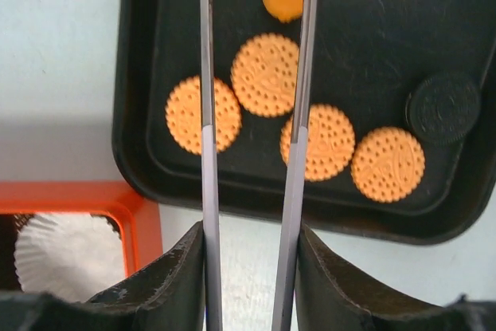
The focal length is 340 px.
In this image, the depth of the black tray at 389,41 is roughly 21.4 centimeters.
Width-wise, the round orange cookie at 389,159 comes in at 4.8 centimeters.
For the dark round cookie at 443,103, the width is 4.6 centimeters.
